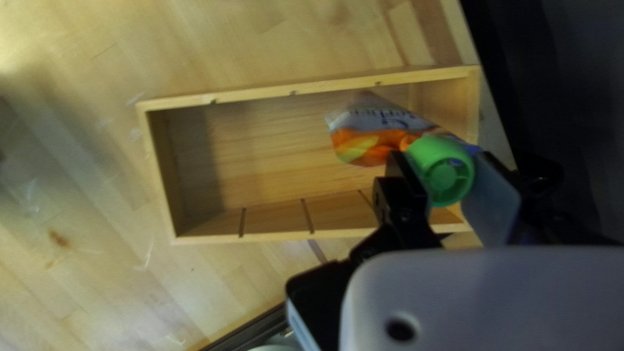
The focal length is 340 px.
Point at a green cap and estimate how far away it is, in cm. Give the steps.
Position in the image: (443, 165)
Edges: (427, 134), (460, 199)
Apparent size = √((460 - 427)² + (199 - 134)²) = 73 px
Physical size ≈ 3.3 cm
Distance = focal length · physical size / apparent size = 340 · 3.3 / 73 = 15.4 cm
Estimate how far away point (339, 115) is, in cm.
22.7
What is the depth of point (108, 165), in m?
0.33
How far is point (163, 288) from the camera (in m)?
0.38
